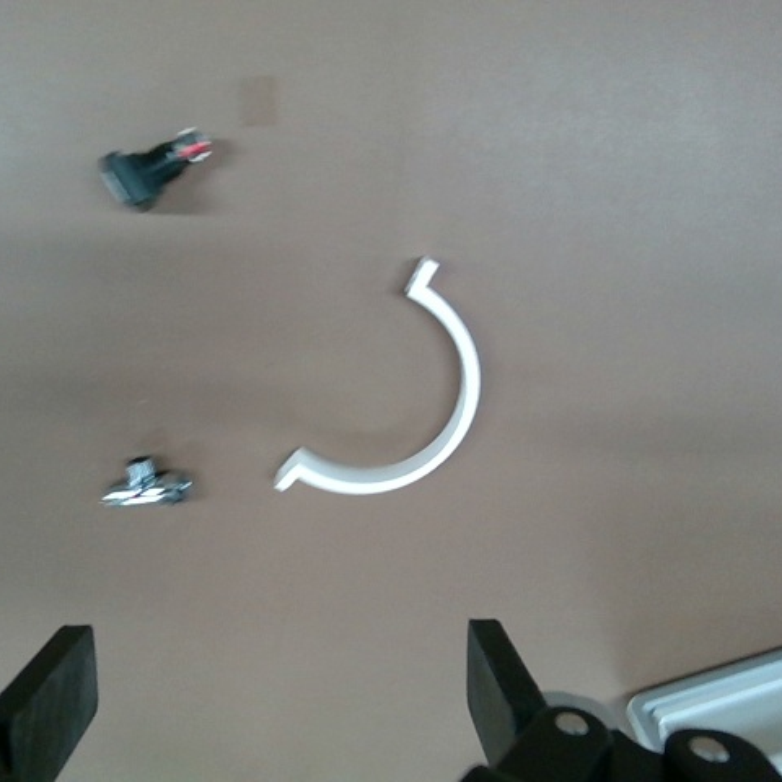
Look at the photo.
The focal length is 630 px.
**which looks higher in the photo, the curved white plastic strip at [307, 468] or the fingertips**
the curved white plastic strip at [307, 468]

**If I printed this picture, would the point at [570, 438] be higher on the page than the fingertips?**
yes

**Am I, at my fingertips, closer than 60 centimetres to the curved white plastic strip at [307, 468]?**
yes

